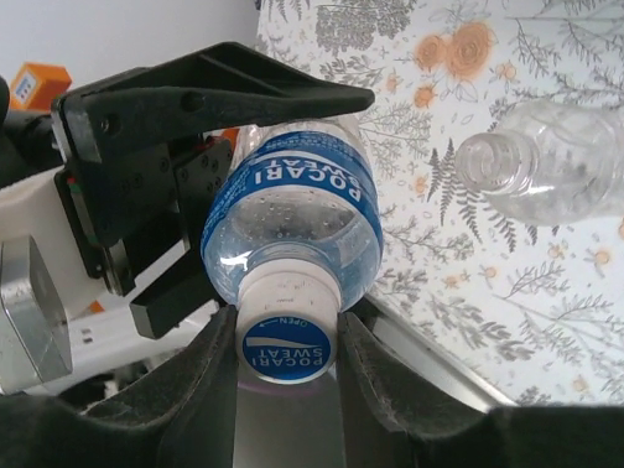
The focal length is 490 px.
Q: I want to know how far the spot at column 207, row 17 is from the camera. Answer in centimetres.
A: 71.3 centimetres
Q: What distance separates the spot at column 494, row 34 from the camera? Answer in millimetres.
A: 400 millimetres
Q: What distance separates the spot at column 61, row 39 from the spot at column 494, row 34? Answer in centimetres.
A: 51.7 centimetres
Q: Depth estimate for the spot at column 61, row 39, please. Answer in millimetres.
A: 612 millimetres
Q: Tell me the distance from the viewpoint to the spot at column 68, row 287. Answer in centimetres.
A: 19.5 centimetres
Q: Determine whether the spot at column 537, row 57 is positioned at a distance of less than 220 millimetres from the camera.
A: No
